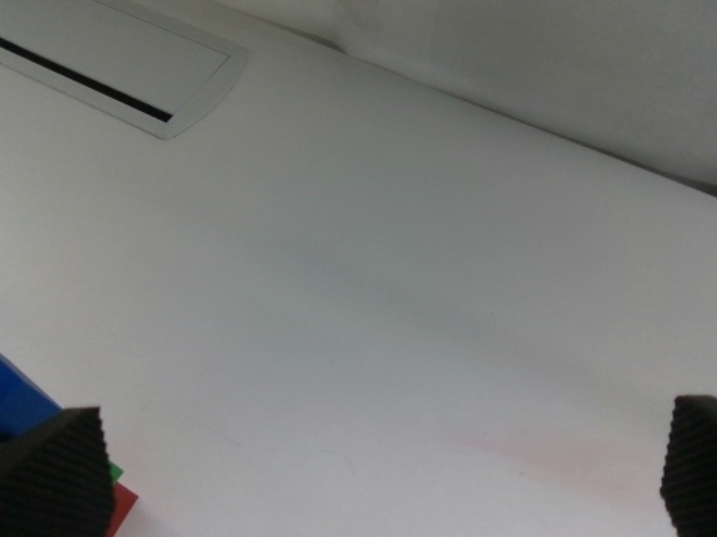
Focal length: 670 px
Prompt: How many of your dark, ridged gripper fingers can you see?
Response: Two gripper fingers are visible.

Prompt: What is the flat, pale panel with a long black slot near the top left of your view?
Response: It looks like a cable-access cover set into the tabletop.

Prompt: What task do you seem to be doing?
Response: Possibly handling coloured blocks

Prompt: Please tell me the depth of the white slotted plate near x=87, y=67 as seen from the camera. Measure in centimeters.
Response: About 63.0 cm from the camera.

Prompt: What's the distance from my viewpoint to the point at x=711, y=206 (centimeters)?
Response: Depth: 54.2 cm.

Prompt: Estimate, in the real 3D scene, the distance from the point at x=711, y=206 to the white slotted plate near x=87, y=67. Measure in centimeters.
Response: Around 55.8 cm, point to point.

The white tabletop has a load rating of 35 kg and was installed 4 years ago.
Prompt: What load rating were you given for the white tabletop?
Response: The white tabletop has a load rating of 35 kg.

